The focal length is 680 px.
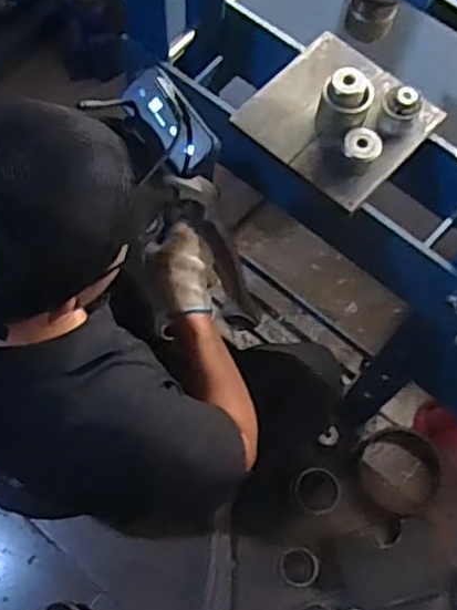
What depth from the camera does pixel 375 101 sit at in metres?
0.83

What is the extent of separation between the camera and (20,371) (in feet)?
2.25

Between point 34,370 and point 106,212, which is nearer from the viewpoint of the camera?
point 106,212

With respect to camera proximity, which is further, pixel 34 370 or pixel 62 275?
pixel 34 370

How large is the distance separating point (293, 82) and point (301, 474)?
701 mm

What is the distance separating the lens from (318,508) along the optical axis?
1.25 metres

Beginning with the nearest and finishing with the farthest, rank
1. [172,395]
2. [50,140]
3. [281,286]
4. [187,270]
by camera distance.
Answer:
1. [50,140]
2. [172,395]
3. [187,270]
4. [281,286]

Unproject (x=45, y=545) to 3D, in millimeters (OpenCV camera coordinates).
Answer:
(-349, 460, 1265)

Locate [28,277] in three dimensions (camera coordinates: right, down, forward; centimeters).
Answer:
(-16.3, -2.3, 55.0)

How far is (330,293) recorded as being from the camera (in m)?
1.49

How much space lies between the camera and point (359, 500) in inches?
49.79

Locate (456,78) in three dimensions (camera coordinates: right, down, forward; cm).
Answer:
(37.3, -37.1, 115.6)

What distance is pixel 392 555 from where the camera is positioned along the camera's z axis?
49.02 inches

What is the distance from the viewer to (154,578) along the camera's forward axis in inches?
49.82

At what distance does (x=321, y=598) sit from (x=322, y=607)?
0.089ft

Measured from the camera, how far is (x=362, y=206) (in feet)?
2.72

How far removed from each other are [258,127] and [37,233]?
40.0 centimetres

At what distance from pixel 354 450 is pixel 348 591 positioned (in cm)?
26.0

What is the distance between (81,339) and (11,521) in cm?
72.1

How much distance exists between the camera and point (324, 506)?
4.109 feet

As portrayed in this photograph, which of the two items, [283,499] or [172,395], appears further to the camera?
[283,499]

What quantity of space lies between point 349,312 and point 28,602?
2.854 ft

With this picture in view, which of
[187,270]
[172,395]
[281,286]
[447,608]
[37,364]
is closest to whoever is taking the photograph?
[37,364]
